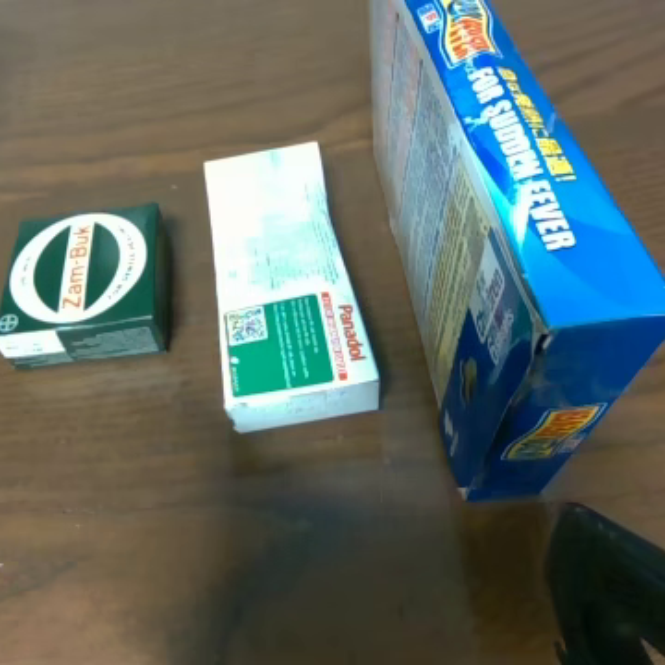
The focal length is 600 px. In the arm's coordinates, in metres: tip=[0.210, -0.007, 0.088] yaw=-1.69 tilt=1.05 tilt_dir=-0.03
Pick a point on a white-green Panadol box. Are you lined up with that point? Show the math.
White-green Panadol box: at (298, 357)
Going straight down, the gripper lands at: (300, 643)
Offset right in the picture: about 0.004 m
Offset up in the picture: about 0.082 m
Picture right, in the arm's axes = (cos(yaw), sin(yaw)) = (cos(-1.69), sin(-1.69)) = (-0.119, -0.993)
Picture up, in the arm's axes = (-sin(yaw), cos(yaw)) = (0.993, -0.119)
Move = offset right * picture right + offset up * picture up = 0.004 * (-0.119, -0.993) + 0.082 * (0.993, -0.119) = (0.081, -0.014) m
New position = tip + move = (0.210, -0.007) + (0.081, -0.014) = (0.291, -0.021) m
Length of the move = sqrt(0.081^2 + (-0.014)^2) = 0.082 m
Lined up (within 0.02 m)? 0.082 >= 0.02, so no
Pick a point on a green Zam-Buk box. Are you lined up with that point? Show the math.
Green Zam-Buk box: at (84, 302)
Going straight down, the gripper lands at: (300, 643)
Offset right in the picture: about -0.076 m
Offset up in the picture: about 0.112 m
Picture right, in the arm's axes = (cos(yaw), sin(yaw)) = (cos(-1.69), sin(-1.69)) = (-0.119, -0.993)
Picture up, in the arm's axes = (-sin(yaw), cos(yaw)) = (0.993, -0.119)
Move = offset right * picture right + offset up * picture up = -0.076 * (-0.119, -0.993) + 0.112 * (0.993, -0.119) = (0.120, 0.062) m
New position = tip + move = (0.210, -0.007) + (0.120, 0.062) = (0.330, 0.055) m
Length of the move = sqrt(0.120^2 + 0.062^2) = 0.135 m
Lined up (within 0.02 m)? 0.135 >= 0.02, so no
